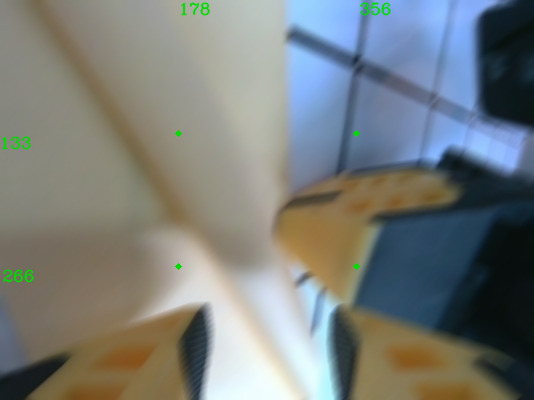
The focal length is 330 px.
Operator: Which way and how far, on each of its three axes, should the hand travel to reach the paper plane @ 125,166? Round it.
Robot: 4 cm left, 4 cm up and 1 cm forward
